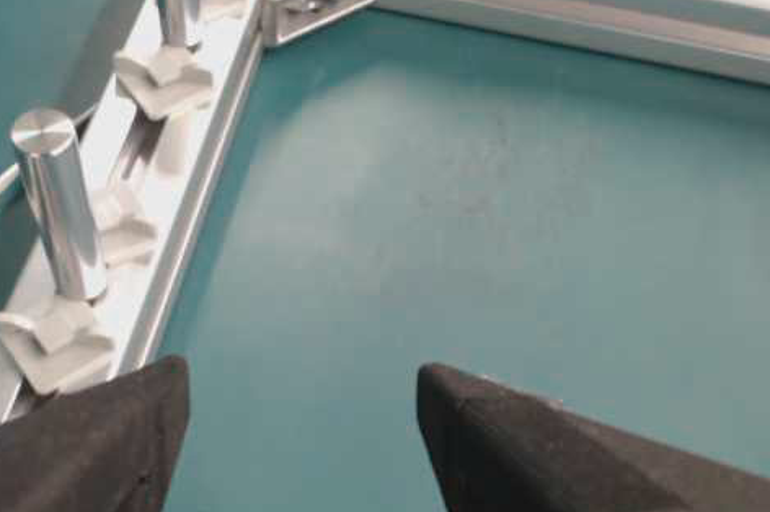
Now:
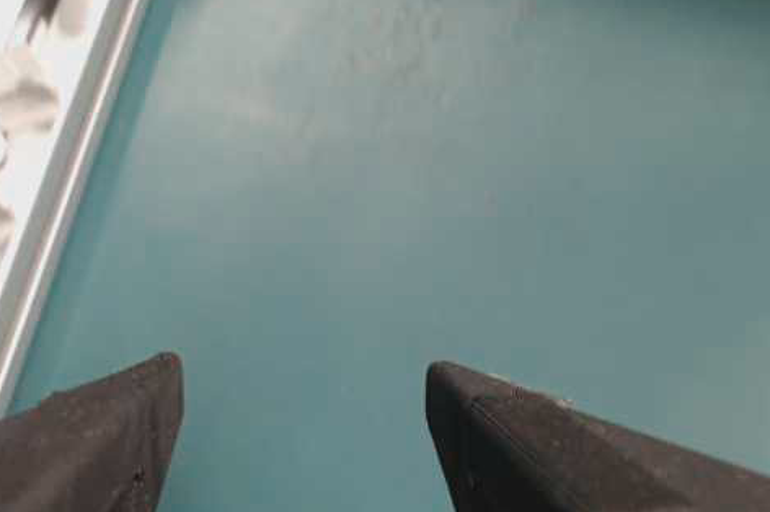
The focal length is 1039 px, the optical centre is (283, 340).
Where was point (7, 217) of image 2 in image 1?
[108, 345]
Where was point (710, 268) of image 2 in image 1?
[767, 406]
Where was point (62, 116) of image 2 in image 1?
[160, 250]
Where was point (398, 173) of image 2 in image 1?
[467, 307]
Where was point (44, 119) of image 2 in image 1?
[144, 253]
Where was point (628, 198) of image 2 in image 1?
[687, 336]
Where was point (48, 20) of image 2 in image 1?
[146, 159]
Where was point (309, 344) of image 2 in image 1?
[382, 470]
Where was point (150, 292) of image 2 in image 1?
[231, 415]
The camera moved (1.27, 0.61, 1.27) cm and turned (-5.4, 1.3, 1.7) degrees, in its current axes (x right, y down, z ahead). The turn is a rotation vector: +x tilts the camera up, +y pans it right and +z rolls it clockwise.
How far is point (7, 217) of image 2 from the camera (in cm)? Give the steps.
Same point in image 1: (108, 345)
Lens distortion: small
Corrected for the turn = (108, 345) rotated by (5.4, -1.3, -1.7) degrees = (82, 252)
Disparity in x = 82 − 7 = 75 px
Pixels from centre = 82 − 283 = -201 px
Depth = (focal length × move right − pixels from centre × move ahead) / disparity = (1039 × 1.27 − (-201) × 1.27) / 75 = (1319.53 − (-255.27)) / 75 = 1574.8 / 75 = 21.0 cm
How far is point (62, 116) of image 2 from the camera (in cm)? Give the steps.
Same point in image 1: (160, 250)
Lens distortion: small
Corrected for the turn = (160, 250) rotated by (5.4, -1.3, -1.7) degrees = (130, 154)
Disparity in x = 130 − 62 = 68 px
Pixels from centre = 130 − 283 = -153 px
Depth = (focal length × move right − pixels from centre × move ahead) / disparity = (1039 × 1.27 − (-153) × 1.27) / 68 = (1319.53 − (-194.31)) / 68 = 1513.84 / 68 = 22.3 cm
